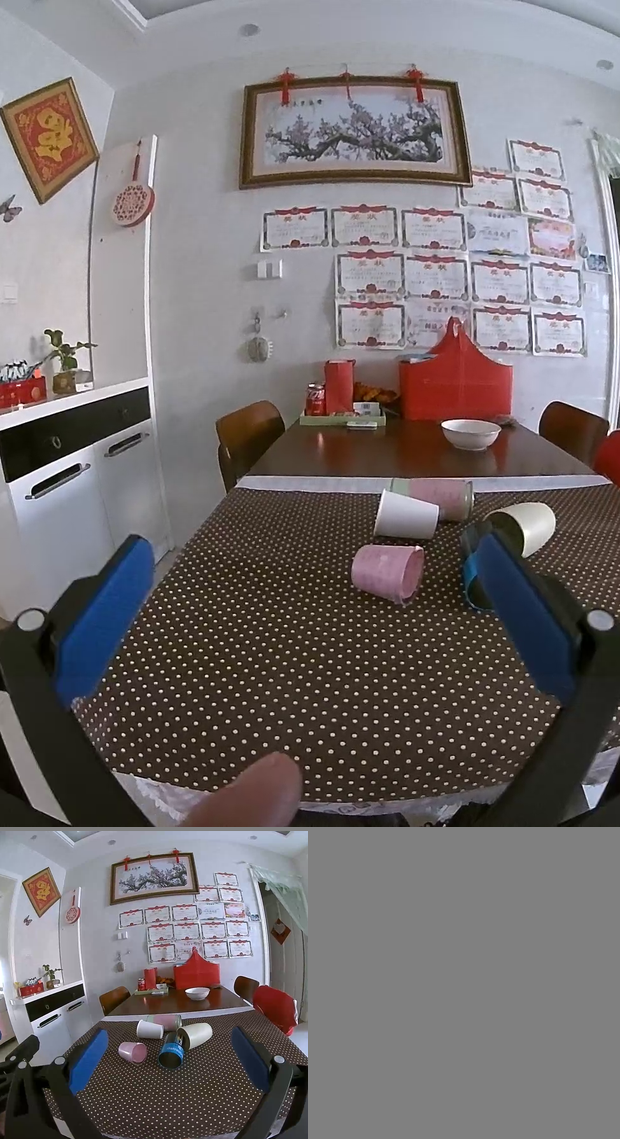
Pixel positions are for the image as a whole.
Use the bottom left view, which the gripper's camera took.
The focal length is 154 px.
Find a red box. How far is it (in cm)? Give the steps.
Location: (197, 975)
Edge pixels: (173, 969), (219, 966)
Size in the image = √((219 - 173)² + (969 - 966)²) = 46 px
Actual size ≈ 41.9 cm
Distance = focal length × actual size / size in the image = 154 × 41.9 / 46 = 140.3 cm
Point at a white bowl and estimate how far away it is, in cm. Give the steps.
Location: (197, 993)
Edge pixels: (185, 994), (208, 994)
Size in the image = 208 - 185 = 23 px
Actual size ≈ 15.4 cm
Distance = focal length × actual size / size in the image = 154 × 15.4 / 23 = 103.1 cm
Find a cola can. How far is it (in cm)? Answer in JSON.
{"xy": [141, 984], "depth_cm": 143.4}
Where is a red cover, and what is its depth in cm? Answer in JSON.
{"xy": [274, 1007], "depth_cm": 69.7}
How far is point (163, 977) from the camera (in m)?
1.606
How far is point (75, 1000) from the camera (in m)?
1.461
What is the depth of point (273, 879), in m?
1.246
